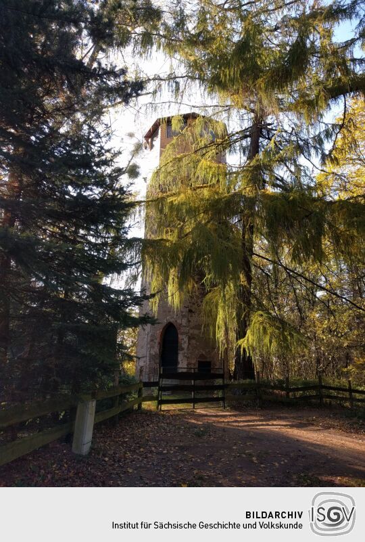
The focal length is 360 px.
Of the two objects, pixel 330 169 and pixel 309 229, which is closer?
pixel 309 229

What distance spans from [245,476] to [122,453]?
84.1 inches

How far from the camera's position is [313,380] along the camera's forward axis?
1379cm

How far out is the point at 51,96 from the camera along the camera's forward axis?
18.3ft

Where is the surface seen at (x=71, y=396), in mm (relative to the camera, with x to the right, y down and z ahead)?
(-1690, 1910, 5402)

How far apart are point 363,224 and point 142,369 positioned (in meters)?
11.8

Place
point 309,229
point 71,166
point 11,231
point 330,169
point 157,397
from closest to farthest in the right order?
point 11,231, point 71,166, point 309,229, point 157,397, point 330,169

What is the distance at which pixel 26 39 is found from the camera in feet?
14.4

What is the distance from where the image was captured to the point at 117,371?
6426 millimetres

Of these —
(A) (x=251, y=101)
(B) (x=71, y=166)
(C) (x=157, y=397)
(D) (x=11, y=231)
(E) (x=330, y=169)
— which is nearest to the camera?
(D) (x=11, y=231)

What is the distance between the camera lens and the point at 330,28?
7062mm

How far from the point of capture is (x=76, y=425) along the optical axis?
5480 millimetres

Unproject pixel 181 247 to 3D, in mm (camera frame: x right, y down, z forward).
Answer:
(-21, -487, 7316)

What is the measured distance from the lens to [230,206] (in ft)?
25.1

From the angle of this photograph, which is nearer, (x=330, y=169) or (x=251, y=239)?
(x=251, y=239)

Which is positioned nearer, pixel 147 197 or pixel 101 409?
pixel 101 409

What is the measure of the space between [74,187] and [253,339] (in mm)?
5009

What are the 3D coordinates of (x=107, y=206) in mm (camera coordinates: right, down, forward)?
(-1233, -1051, 5816)

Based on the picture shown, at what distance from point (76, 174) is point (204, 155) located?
18.0 ft

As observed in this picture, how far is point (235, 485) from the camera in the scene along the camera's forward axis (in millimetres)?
4562

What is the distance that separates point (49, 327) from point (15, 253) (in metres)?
1.38

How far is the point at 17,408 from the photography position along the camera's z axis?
4281 millimetres

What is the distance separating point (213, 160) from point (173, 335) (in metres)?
8.23
